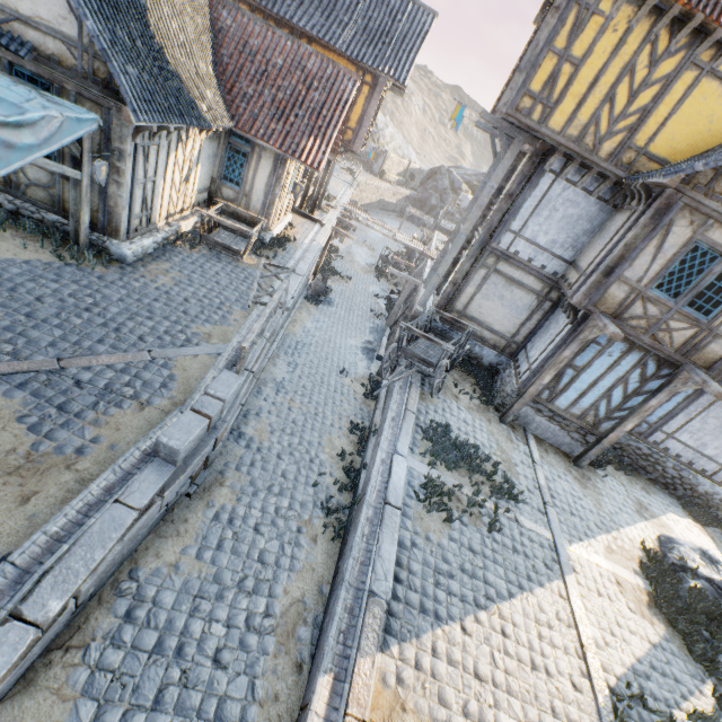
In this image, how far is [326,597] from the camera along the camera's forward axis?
19.4 feet

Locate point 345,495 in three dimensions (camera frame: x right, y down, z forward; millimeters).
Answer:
(-342, 3025, 8102)

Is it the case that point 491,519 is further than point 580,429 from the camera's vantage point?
No

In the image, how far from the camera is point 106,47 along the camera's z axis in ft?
22.2

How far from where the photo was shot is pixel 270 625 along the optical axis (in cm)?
520

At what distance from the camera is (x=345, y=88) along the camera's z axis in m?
12.7

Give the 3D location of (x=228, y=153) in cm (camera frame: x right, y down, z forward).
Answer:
(-460, -719, 1254)

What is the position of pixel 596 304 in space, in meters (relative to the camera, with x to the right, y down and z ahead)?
(6.08, -1.47, 9.34)

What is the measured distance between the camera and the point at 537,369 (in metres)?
10.7

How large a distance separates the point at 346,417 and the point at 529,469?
17.4ft

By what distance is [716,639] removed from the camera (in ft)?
24.7

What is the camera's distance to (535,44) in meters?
8.62

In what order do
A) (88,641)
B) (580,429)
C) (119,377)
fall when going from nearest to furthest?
(88,641) < (119,377) < (580,429)

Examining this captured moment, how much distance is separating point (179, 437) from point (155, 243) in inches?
284

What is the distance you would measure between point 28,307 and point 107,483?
433 cm

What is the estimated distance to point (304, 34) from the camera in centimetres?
1480

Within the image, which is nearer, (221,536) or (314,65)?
(221,536)

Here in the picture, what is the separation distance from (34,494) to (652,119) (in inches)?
560

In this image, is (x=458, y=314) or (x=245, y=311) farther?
(x=458, y=314)

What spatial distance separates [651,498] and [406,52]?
19.4 metres

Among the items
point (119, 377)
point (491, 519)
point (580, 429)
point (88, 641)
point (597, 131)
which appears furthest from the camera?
point (580, 429)

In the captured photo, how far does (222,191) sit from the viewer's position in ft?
43.3

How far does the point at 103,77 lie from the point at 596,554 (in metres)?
15.1
